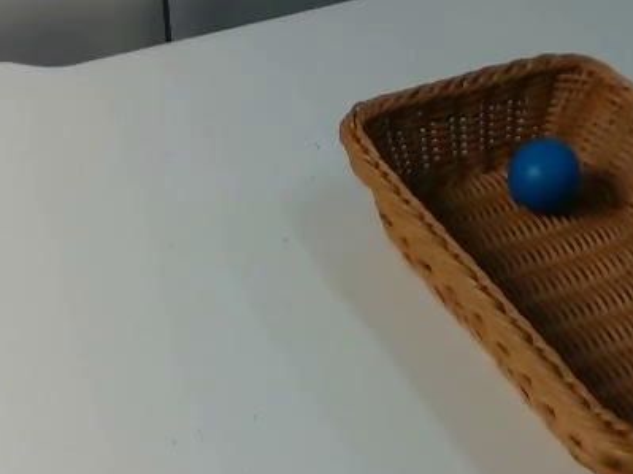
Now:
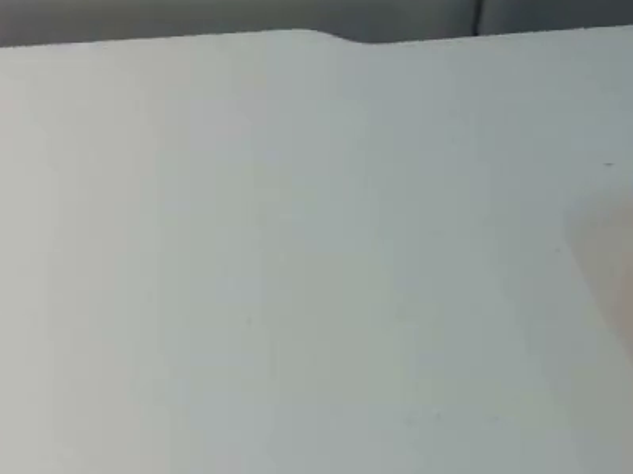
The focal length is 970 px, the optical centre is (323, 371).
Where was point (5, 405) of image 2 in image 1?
out of view
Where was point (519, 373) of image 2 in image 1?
[271, 365]
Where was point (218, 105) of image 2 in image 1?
out of view
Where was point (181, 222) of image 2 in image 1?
out of view
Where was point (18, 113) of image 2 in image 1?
out of view
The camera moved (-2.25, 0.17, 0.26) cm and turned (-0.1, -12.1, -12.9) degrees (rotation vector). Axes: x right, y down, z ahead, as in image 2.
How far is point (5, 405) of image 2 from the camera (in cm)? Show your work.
In image 1: out of view, so can't triangulate
Depth ~ 51.2 cm
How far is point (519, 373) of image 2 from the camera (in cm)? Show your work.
In image 1: (271, 365)
Lens distortion: small
With the camera's turn undone = (271, 365) rotated by (0.1, 12.1, 12.9) degrees = (478, 375)
Disparity in x = 478 - 519 = -41 px
Pixels from centre = 478 - 323 = 155 px
Depth = (focal length * move right - pixels from centre * move ahead) / disparity = (970 * (-2.25) - 155 * 0.26) / (-41) = (-2182.5 - 40.3) / (-41) = -2222.8 / (-41) = 54.2 cm
